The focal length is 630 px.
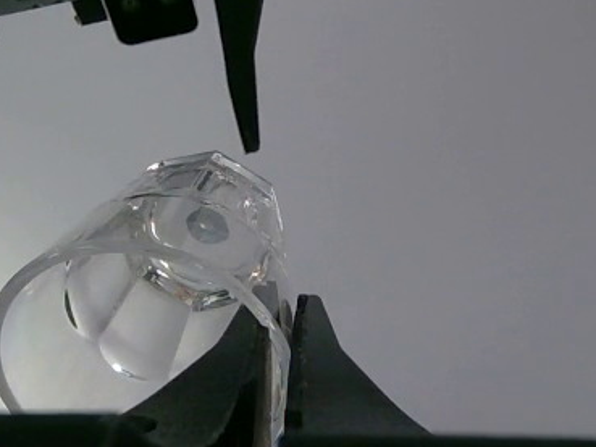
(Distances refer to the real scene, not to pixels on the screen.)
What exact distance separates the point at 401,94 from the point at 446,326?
0.234 meters

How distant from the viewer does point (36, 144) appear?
31.19 inches

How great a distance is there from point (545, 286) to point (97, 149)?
0.519 m

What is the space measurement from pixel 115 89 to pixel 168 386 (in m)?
0.690

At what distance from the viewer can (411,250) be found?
24.78 inches

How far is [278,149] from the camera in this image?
66.9cm

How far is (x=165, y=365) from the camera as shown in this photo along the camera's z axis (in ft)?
0.497

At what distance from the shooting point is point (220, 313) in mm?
152

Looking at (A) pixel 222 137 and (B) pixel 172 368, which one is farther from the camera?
(A) pixel 222 137

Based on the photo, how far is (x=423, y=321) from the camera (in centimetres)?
63.6

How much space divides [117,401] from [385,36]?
525 millimetres

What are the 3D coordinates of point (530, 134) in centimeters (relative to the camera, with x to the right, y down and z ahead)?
(21.1, -8.0, 56.8)

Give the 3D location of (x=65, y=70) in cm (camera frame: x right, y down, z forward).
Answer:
(-27.5, -18.2, 75.6)

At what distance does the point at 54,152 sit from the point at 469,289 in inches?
20.44

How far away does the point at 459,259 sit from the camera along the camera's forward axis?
61.1 cm

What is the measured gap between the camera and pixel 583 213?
22.05 inches

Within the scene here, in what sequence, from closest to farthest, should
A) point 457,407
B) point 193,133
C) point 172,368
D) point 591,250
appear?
point 172,368, point 591,250, point 457,407, point 193,133

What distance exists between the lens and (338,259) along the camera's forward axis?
0.662 metres

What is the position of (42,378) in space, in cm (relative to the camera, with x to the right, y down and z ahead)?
(-5.5, 3.4, 13.8)

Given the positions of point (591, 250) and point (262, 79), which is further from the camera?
point (262, 79)

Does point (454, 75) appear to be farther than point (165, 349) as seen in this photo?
Yes

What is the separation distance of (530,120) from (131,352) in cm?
50.1

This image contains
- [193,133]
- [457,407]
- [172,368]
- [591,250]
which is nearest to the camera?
[172,368]
